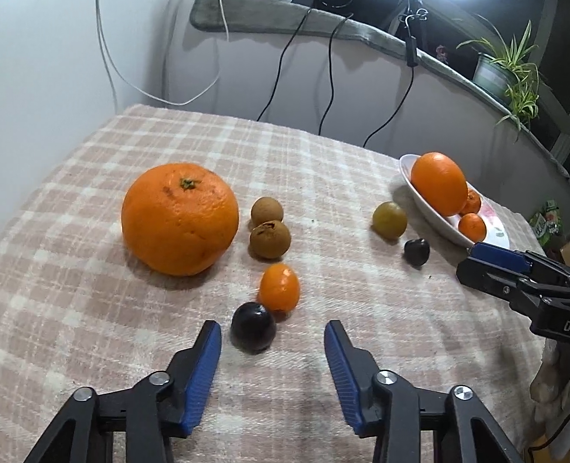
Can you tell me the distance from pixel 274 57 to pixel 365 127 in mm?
239

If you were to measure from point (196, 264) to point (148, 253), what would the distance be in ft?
0.089

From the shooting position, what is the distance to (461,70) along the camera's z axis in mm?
916

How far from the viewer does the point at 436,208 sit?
0.263m

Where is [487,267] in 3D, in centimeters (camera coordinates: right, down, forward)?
(12.9, 1.9, 13.4)

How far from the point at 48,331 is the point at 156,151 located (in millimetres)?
204

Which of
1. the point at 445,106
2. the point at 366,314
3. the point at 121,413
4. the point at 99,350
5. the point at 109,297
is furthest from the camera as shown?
the point at 445,106

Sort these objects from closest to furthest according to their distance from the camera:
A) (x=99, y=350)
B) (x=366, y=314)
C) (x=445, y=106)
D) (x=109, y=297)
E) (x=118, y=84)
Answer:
1. (x=99, y=350)
2. (x=109, y=297)
3. (x=366, y=314)
4. (x=118, y=84)
5. (x=445, y=106)

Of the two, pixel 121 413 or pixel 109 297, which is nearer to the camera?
pixel 121 413

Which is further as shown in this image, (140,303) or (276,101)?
(276,101)

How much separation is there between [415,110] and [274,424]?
605mm

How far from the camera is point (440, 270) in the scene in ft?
0.728

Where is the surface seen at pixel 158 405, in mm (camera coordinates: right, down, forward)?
(-36, 49, 59)

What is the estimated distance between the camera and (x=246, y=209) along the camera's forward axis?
0.215 meters

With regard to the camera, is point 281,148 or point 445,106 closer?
point 281,148

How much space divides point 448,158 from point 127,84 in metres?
0.447

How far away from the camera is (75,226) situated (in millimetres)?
157

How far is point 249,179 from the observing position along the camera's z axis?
24.6cm

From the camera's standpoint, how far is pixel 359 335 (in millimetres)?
154

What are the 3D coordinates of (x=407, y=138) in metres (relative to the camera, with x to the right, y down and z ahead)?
(0.281, -0.218, 0.545)

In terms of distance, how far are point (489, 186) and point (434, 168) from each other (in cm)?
57.6

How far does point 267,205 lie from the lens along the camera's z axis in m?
0.193

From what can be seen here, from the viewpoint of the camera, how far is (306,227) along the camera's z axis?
216 mm
